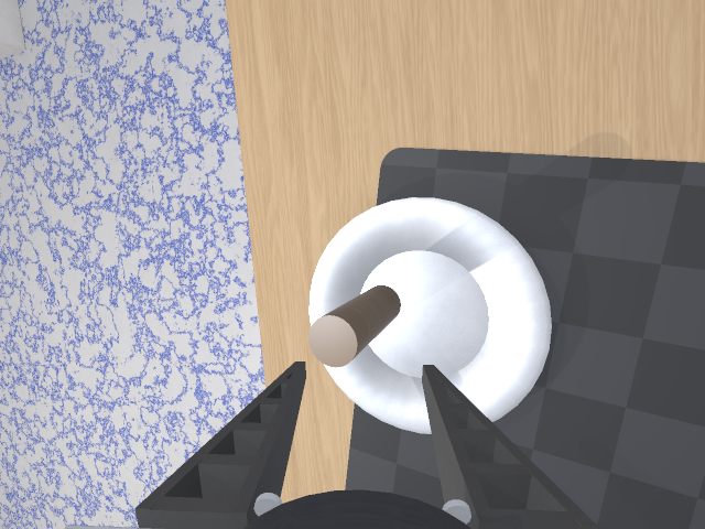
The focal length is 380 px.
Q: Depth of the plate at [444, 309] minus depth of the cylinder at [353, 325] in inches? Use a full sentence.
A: From the viewpoint, the plate at [444, 309] is farther than the cylinder at [353, 325] by approximately 2.7 inches.
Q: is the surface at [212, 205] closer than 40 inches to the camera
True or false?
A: False.
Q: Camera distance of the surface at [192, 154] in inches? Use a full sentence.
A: Relative to the camera, the surface at [192, 154] sits at a depth of 53.6 inches.
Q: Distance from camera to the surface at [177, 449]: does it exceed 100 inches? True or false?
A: False.
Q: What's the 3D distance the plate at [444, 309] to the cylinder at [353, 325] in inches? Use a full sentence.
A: The Euclidean distance from the plate at [444, 309] to the cylinder at [353, 325] measures 3.6 inches.
